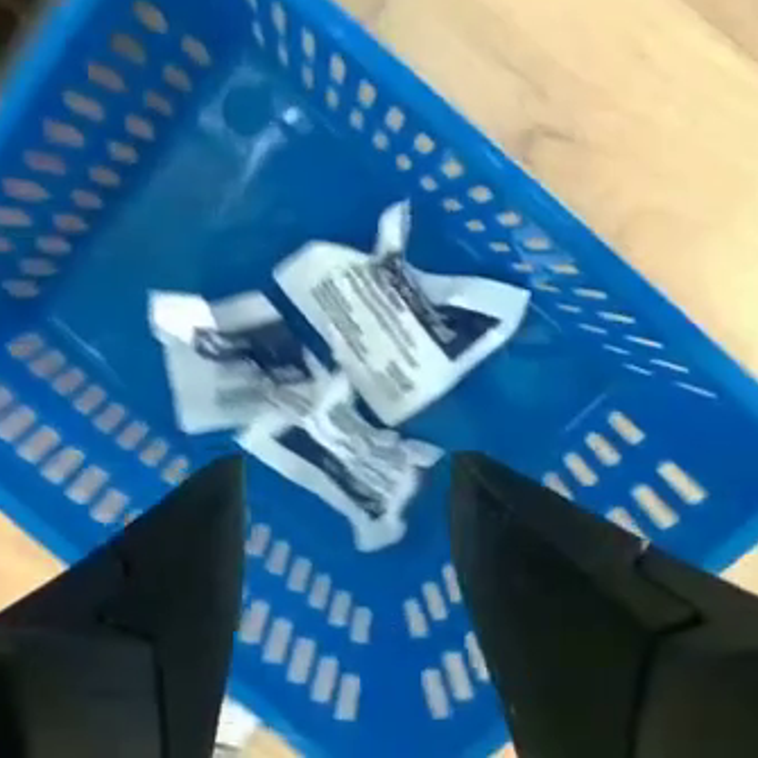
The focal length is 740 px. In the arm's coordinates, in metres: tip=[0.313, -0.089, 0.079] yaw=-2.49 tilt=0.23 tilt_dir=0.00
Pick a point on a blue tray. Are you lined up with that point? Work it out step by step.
Blue tray: at (66, 417)
Going straight down, the gripper lands at: (371, 368)
Gap right in the image ≈ -0.070 m
Gap up in the image ≈ -0.009 m
Image right, in the arm's axes = (cos(yaw), sin(yaw)) = (cos(-2.49), sin(-2.49)) = (-0.795, -0.606)
Image up, in the arm's axes = (-sin(yaw), cos(yaw)) = (0.606, -0.795)
Move = gap right · image right + gap up · image up = -0.070 · (-0.795, -0.606) + (-0.009) · (0.606, -0.795) = (0.050, 0.050) m
New position = tip + move = (0.313, -0.089) + (0.050, 0.050) = (0.363, -0.039) m
Distance to move = √(0.050² + 0.050²) = 0.071 m
Lined up (within 0.02 m)? 0.071 ≥ 0.02, so no
